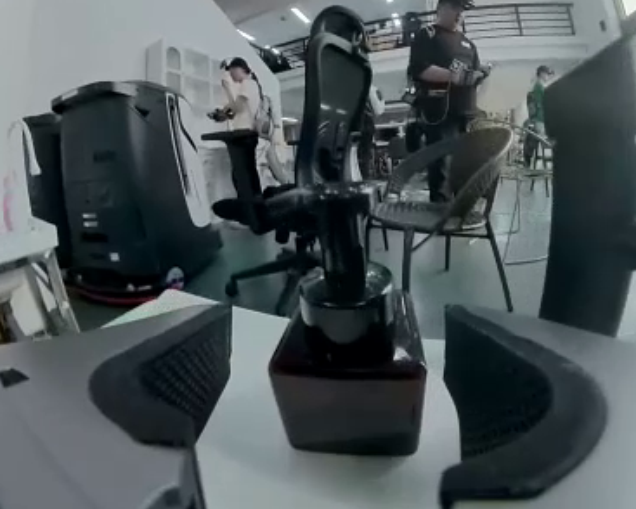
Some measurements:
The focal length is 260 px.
Measured from the camera, the point at (118,61) is 5.1 feet away.
Relative to the camera, the point at (487,279) sits at a depth of 3.5 feet.
The estimated distance from the point at (134,101) to the point at (167,160) is 1.1 feet.
Ranking the point at (134,101) and the point at (446,270) by depth, the farther comes out as the point at (446,270).
Out of the point at (167,160) and the point at (217,115), closest to the camera is the point at (167,160).
The point at (203,11) is at a depth of 7.1 feet.
Measured in 3D, the distance from the point at (118,61) to the point at (487,279) is 10.2 feet.
